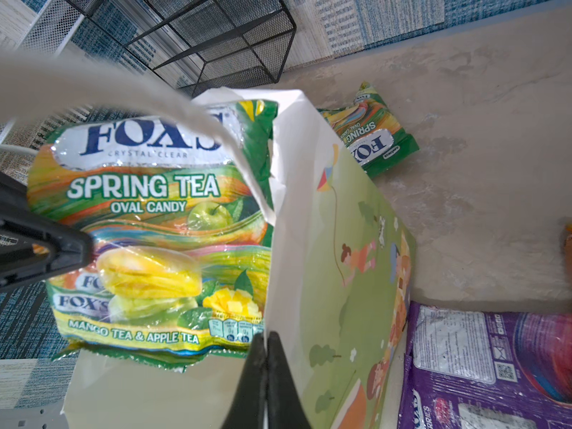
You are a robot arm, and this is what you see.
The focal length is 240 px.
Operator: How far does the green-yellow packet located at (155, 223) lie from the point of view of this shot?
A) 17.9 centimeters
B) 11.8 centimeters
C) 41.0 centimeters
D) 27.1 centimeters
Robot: B
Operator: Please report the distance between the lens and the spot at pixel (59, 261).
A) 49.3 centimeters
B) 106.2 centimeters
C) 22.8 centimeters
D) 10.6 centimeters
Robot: D
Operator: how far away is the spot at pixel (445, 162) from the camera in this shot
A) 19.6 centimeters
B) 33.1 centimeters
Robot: B
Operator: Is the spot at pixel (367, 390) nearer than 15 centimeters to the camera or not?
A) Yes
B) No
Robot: B
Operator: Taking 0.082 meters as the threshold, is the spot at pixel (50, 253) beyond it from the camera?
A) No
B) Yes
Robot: B
